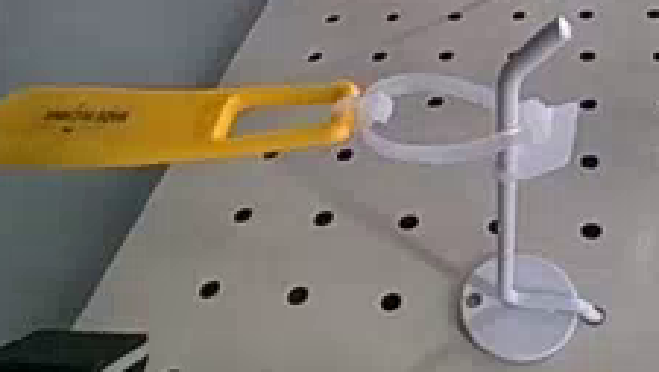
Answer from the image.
Operator: Now find how far the surface at (x=379, y=229) is from the yellow plastic roller seen at (x=101, y=127). Use cm.
Robot: roughly 9.1 centimetres
Operator: Taking depth into account, what's the distance between the surface at (x=426, y=103) and the surface at (x=651, y=350)? Use cm.
Robot: I get 12.2 centimetres.
Operator: If you stretched a string from the surface at (x=370, y=300) straight to the surface at (x=499, y=265), how long would it be? Use cm.
Robot: Approximately 4.7 centimetres.
Operator: dist the surface at (x=303, y=42) to the surface at (x=560, y=68)? Use cm.
Robot: About 11.6 centimetres apart.
